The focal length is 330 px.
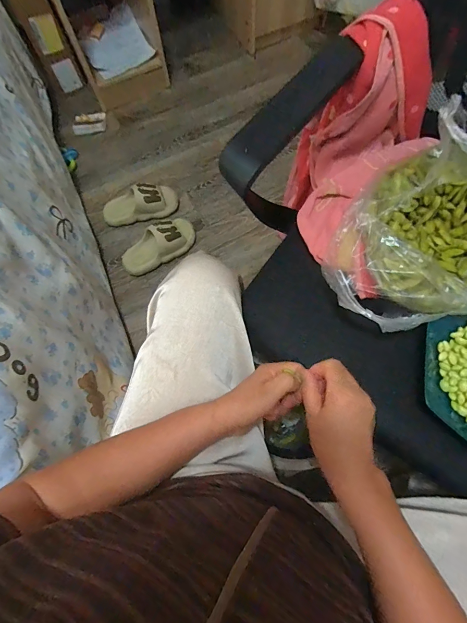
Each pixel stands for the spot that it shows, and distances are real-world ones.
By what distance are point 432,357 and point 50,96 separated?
1.494m

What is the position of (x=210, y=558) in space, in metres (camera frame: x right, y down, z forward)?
(-0.016, 0.173, 0.230)

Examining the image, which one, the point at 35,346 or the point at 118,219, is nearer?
the point at 35,346

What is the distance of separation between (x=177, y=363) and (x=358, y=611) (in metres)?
0.287

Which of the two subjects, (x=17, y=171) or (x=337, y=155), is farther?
(x=17, y=171)

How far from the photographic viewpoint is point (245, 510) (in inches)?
12.07

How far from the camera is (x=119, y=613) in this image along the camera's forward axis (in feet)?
0.586

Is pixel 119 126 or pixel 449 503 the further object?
pixel 119 126

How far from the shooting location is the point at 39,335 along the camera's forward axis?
52.6cm

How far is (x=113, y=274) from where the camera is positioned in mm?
1012

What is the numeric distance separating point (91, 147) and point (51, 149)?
0.739ft

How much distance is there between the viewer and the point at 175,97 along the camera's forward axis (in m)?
1.201

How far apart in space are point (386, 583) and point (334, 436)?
12.0cm

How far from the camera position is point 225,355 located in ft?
1.481

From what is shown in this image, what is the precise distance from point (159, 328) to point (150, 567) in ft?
0.898

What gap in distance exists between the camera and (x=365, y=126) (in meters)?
0.476

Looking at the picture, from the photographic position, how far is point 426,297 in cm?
40.9

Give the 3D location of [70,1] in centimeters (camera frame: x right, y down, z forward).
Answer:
(-53.3, -101.2, 107.2)

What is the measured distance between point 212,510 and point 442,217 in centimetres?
47.3

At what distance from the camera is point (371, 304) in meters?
0.461

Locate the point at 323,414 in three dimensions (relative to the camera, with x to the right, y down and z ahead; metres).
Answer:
(0.097, 0.110, 0.351)

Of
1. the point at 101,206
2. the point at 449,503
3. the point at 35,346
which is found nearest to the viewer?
the point at 449,503

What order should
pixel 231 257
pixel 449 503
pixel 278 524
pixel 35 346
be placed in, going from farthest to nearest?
1. pixel 231 257
2. pixel 35 346
3. pixel 449 503
4. pixel 278 524
